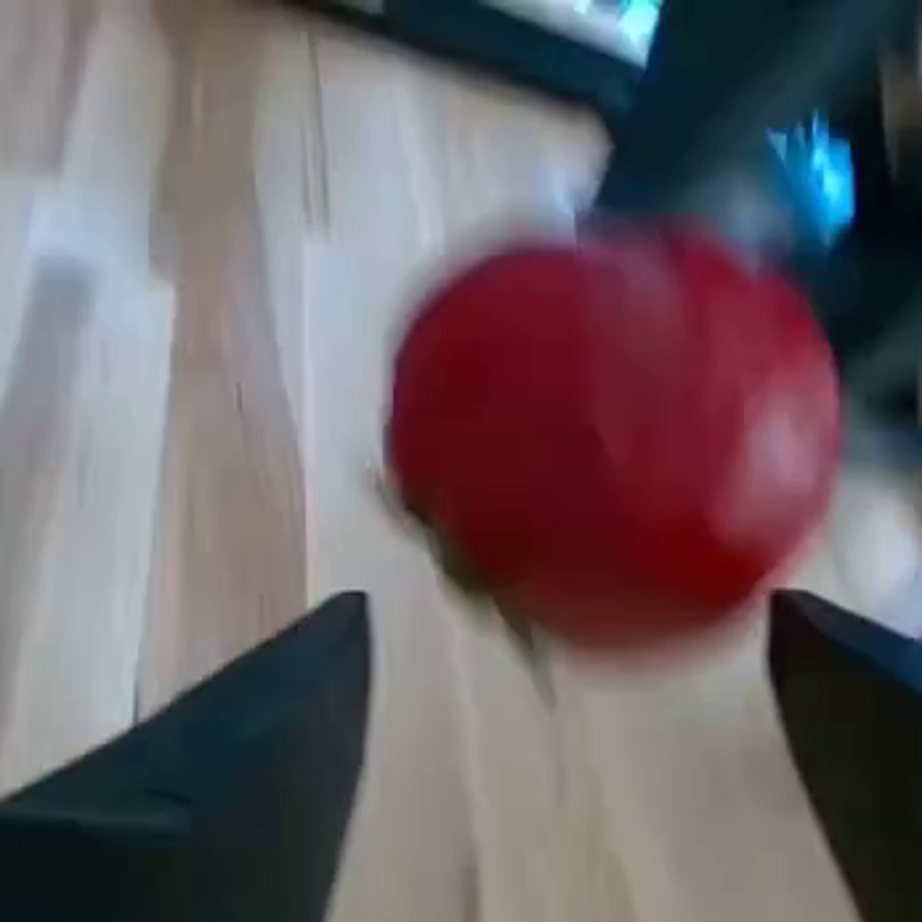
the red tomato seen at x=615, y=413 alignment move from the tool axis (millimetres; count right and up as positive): +2, +29
